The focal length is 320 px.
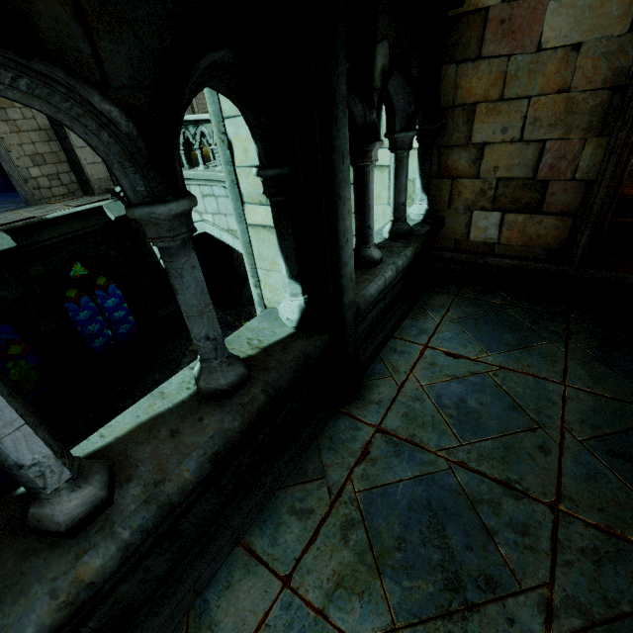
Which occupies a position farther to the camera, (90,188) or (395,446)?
(90,188)

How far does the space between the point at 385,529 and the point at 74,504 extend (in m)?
1.88

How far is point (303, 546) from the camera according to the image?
2191 mm

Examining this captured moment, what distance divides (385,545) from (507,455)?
125 centimetres

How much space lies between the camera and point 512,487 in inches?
93.6

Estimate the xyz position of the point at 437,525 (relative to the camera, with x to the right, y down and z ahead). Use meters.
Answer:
(0.85, 1.46, 2.21)

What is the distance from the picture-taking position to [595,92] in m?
3.49

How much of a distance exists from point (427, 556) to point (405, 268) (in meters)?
3.00

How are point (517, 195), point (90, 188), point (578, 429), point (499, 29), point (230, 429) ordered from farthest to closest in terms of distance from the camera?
point (90, 188)
point (517, 195)
point (499, 29)
point (578, 429)
point (230, 429)

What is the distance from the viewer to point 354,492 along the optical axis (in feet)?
8.09

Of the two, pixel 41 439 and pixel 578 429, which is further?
pixel 578 429

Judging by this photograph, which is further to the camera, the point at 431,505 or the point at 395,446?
the point at 395,446

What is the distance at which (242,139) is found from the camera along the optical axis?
228cm

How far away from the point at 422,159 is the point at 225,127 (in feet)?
10.4

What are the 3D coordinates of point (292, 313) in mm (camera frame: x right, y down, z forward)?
(-208, -30, 2711)

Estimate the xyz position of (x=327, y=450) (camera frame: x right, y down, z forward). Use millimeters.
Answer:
(100, 1183, 2793)

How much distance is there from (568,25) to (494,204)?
1907 mm

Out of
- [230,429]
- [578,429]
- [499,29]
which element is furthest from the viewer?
[499,29]

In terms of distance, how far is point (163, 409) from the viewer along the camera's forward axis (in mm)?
2090

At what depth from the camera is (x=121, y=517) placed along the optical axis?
153 cm

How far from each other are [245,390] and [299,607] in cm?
134

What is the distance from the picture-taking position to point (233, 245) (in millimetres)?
8742

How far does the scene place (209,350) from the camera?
6.57ft
